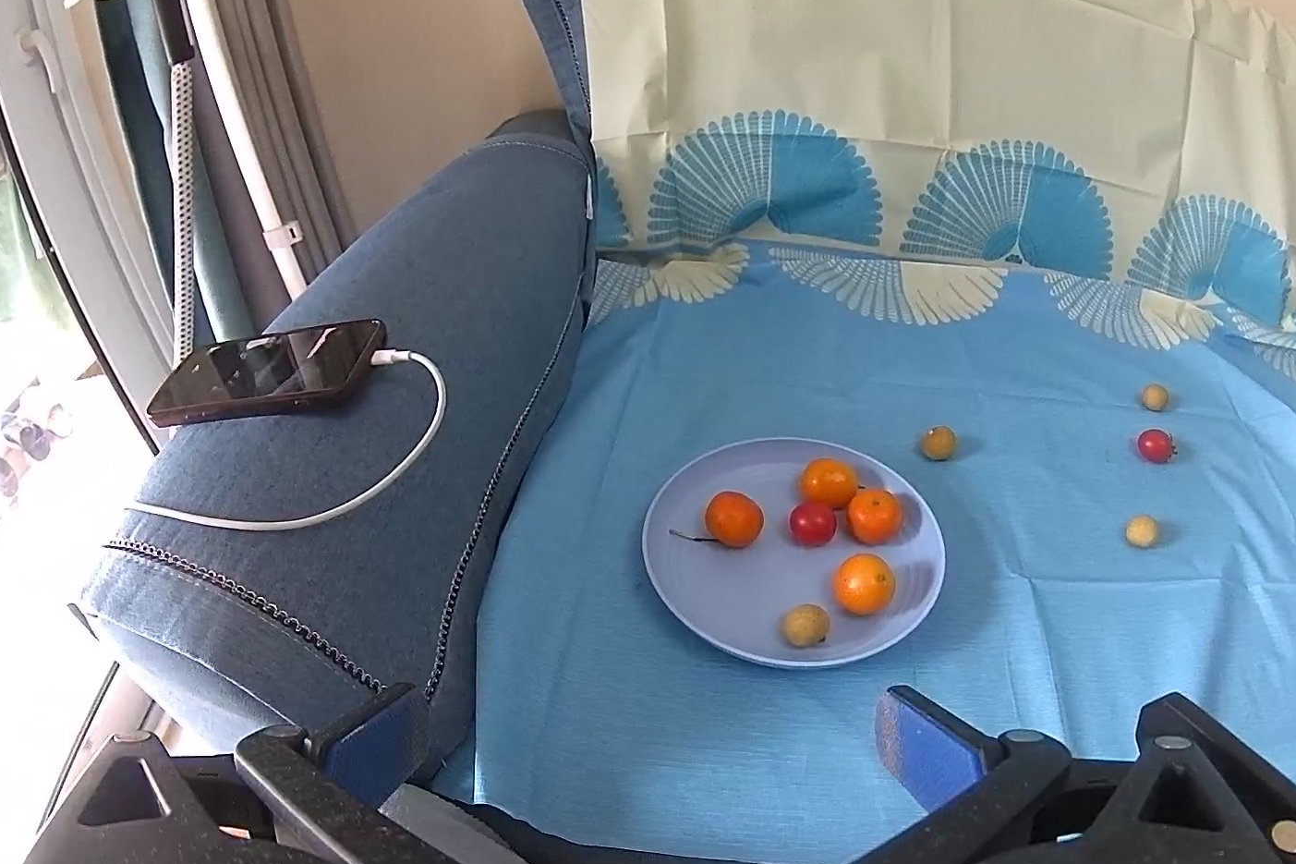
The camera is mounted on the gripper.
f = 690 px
true width of the pale blue plate (centimeters): 19.2
the orange fruit at x=863, y=580 span across (centimeters): 3.6
the red cherry tomato at x=812, y=522 observed depth (centimeters): 43.5
